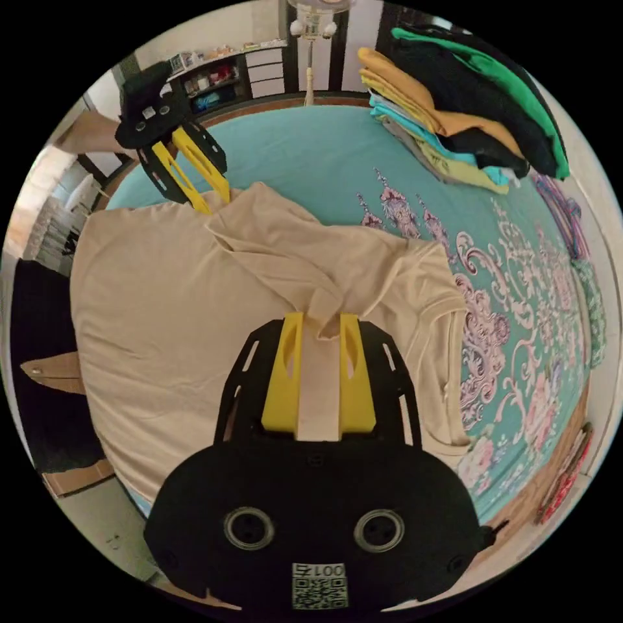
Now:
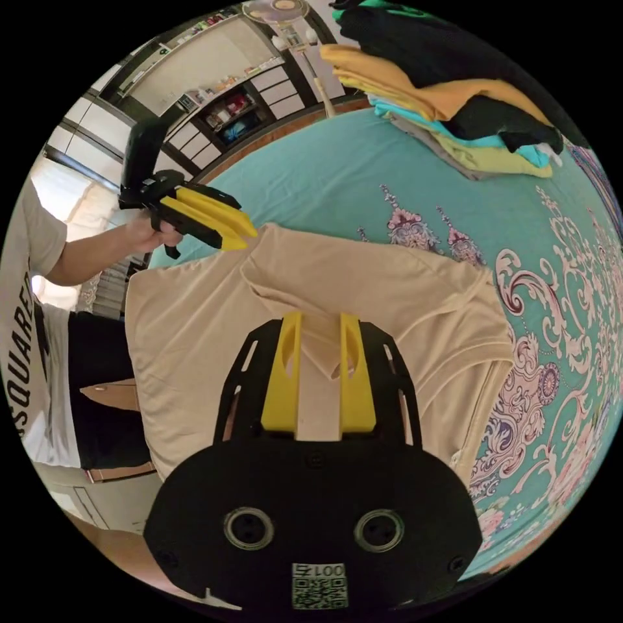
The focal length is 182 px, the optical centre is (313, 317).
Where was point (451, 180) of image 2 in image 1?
[426, 178]
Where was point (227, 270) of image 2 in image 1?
[216, 210]
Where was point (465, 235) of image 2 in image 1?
[435, 217]
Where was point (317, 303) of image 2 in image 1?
[323, 244]
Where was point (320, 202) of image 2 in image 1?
[320, 168]
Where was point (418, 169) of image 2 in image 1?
[401, 164]
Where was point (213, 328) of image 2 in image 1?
[192, 270]
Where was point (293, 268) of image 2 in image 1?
[298, 213]
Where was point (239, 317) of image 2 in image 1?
[231, 255]
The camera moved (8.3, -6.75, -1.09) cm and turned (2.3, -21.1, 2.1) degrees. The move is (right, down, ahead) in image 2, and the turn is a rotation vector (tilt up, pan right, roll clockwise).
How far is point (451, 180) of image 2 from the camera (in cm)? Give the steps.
Match in image 1: (426, 178)
Lens distortion: too large to triangulate
Depth ≈ 18.5 cm
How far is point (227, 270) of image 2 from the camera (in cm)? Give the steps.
Match in image 1: (216, 210)
Lens distortion: too large to triangulate
Depth ≈ 27.8 cm
